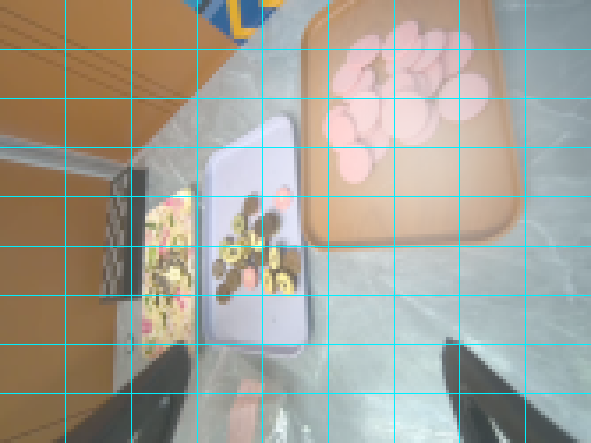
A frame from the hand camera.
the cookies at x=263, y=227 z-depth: 0.36 metres
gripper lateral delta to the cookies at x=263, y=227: Left: 0.08 metres
